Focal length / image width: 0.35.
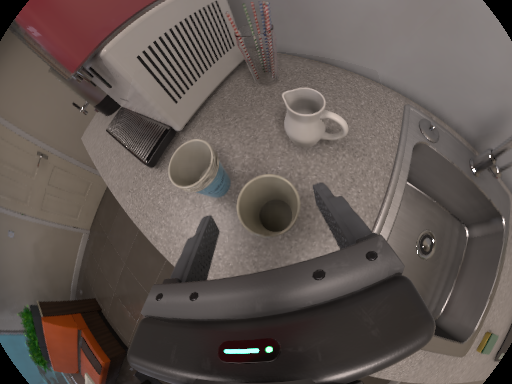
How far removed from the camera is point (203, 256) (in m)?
0.12

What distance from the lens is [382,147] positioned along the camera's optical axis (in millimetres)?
290

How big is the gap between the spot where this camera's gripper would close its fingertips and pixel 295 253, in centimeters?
16.2

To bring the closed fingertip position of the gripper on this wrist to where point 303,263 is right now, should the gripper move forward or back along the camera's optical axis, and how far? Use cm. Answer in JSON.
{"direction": "back", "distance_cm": 9.1}

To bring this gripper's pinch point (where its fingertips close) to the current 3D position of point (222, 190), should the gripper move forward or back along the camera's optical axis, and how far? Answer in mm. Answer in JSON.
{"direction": "forward", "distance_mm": 157}

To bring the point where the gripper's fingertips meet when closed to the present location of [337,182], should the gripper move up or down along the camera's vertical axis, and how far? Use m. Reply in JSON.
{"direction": "up", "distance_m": 0.032}

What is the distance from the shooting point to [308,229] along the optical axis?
28.4 centimetres

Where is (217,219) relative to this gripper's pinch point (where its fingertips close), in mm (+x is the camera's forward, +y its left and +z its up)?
(170, 78, -35)

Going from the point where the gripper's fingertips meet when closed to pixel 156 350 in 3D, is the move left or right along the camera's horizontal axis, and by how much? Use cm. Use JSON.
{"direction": "left", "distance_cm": 4.2}

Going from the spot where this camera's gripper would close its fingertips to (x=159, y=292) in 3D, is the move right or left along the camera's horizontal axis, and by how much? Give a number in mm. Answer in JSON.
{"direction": "left", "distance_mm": 53}

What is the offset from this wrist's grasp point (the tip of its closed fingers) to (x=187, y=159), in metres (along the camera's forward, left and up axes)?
(0.130, 0.122, 0.070)

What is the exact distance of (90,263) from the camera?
1525 mm

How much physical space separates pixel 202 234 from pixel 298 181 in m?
0.22

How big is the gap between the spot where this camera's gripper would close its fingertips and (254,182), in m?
0.08

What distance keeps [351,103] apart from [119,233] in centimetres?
215.0

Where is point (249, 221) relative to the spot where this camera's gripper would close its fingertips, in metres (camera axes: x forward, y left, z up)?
(0.088, 0.015, -0.025)

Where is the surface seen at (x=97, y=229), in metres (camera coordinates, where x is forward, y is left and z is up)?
(1.620, 2.024, -0.479)

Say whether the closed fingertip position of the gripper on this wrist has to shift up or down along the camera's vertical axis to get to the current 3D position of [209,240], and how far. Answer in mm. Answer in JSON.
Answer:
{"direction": "down", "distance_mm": 23}

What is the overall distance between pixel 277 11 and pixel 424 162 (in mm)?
530

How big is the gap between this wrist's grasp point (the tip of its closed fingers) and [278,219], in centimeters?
14.8
